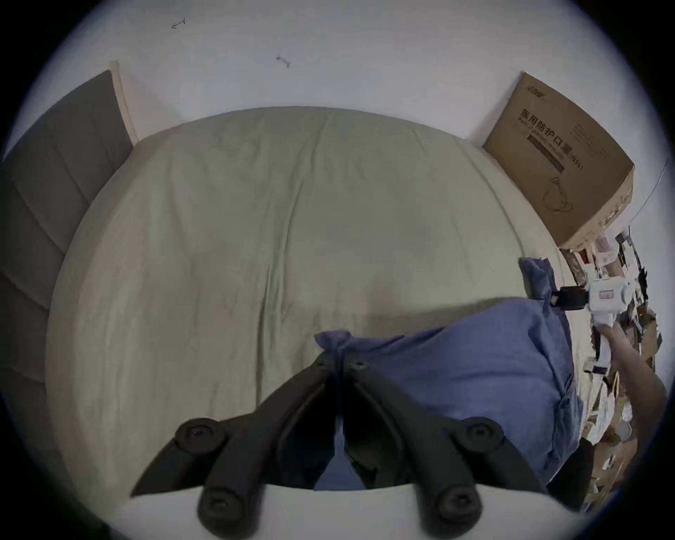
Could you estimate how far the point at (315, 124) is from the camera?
It's roughly 42.5 centimeters from the lens.
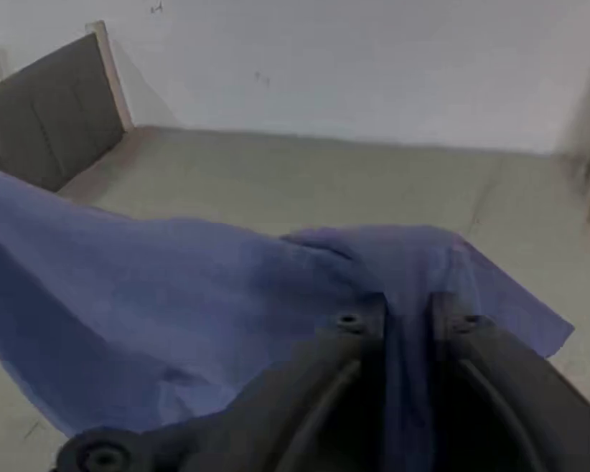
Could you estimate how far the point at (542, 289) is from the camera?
It's roughly 61.6 centimeters from the lens.
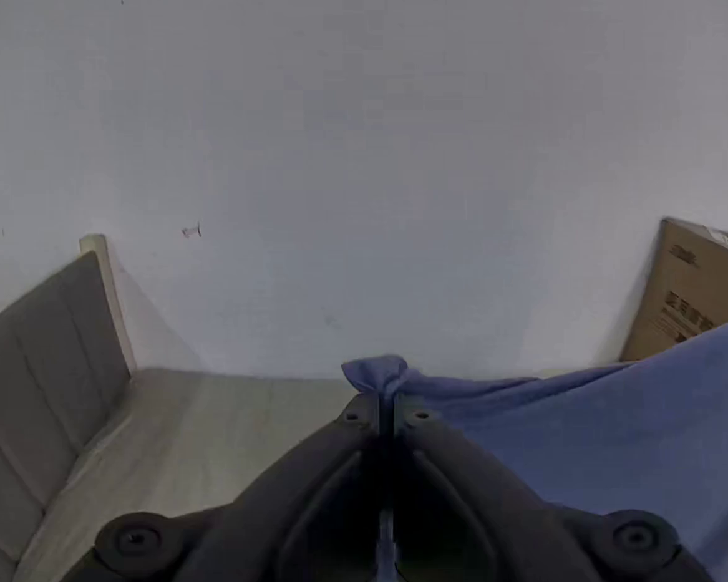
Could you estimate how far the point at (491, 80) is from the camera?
It's roughly 60.8 centimeters from the lens.
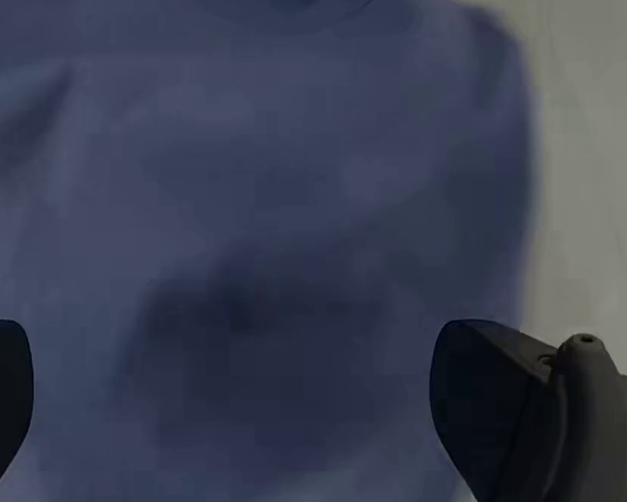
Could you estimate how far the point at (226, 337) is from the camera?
It's roughly 14.3 centimeters from the lens.
